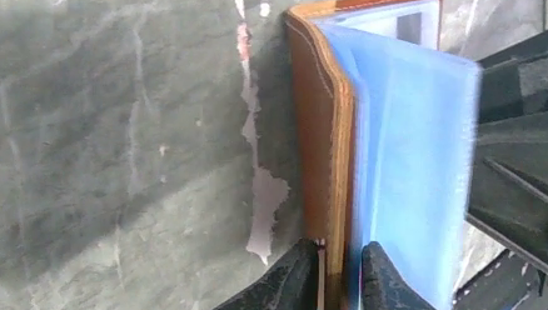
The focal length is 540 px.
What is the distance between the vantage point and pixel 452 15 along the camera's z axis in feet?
0.762

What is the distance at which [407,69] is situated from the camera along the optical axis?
0.465ft

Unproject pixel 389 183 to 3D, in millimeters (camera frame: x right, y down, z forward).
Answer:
(33, 8, 151)

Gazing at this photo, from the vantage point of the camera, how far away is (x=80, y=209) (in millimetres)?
152

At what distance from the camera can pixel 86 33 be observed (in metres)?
0.139

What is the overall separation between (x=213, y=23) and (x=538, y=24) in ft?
0.696

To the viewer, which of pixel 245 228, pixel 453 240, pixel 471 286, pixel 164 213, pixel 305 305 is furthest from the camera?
pixel 471 286

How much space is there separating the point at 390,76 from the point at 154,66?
0.063 meters

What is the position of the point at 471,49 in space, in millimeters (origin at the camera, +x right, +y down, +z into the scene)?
(95, -51, 251)

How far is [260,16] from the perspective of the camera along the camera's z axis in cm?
16.9

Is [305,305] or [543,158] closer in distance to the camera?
[305,305]

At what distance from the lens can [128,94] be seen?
0.151m

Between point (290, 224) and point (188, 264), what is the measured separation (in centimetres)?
4.4

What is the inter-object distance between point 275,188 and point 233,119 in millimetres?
34

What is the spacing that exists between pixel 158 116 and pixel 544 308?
0.441 metres

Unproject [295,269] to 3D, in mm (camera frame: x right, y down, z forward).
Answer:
(5, 25, 116)

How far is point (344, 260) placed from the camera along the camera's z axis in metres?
0.141

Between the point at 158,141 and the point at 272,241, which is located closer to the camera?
the point at 158,141

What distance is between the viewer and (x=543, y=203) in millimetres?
171

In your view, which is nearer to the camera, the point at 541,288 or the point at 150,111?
the point at 150,111

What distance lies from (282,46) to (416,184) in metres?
0.064

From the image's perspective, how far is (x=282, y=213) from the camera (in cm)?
20.2

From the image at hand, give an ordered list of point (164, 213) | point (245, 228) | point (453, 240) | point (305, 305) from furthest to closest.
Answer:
1. point (245, 228)
2. point (164, 213)
3. point (453, 240)
4. point (305, 305)
